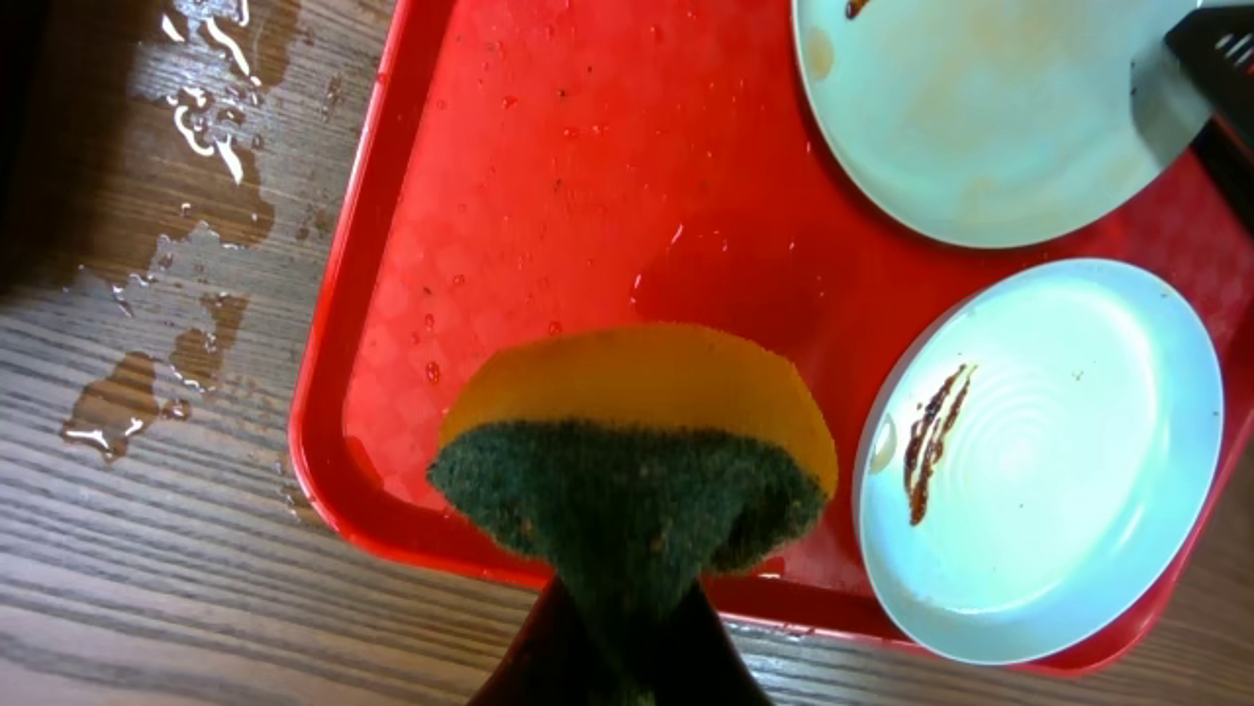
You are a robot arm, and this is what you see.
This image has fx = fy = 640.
Query: The plate at (1039,457) should sit in the middle of the final image. Adding canvas is not allowed, only trimming: which side, right or left?
Result: left
Query: Scanning this image right to left, as in Arabic, would you reach the plate at (1039,457) before or after the centre?
Result: before
